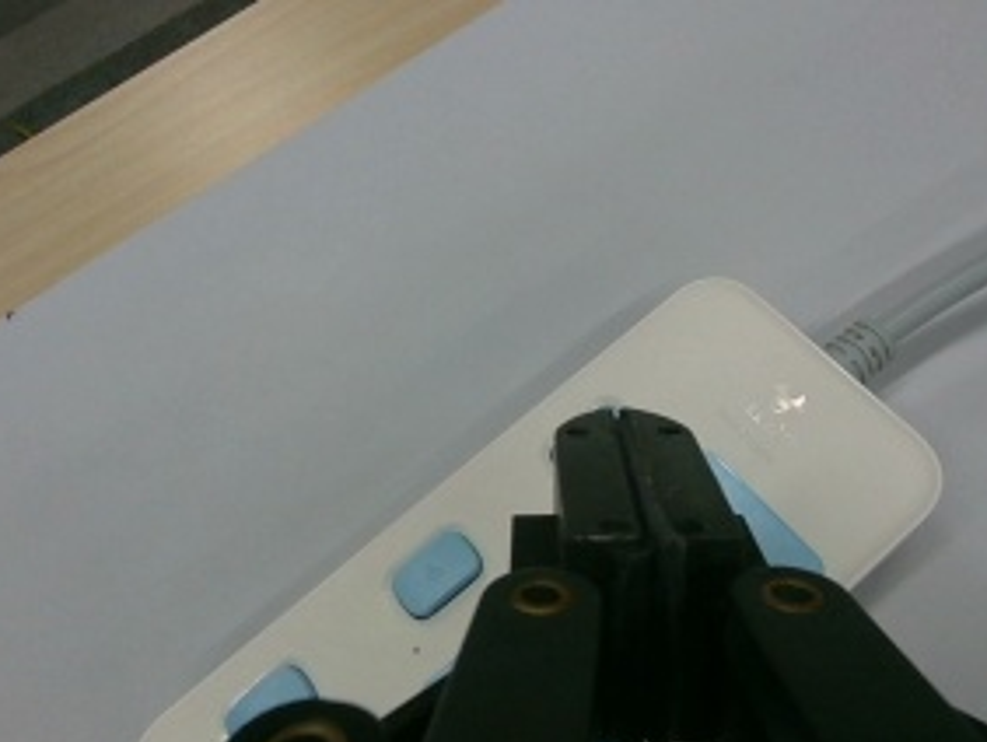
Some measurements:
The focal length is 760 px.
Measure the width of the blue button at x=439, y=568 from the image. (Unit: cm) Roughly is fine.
1
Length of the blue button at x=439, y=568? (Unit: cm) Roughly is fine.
2
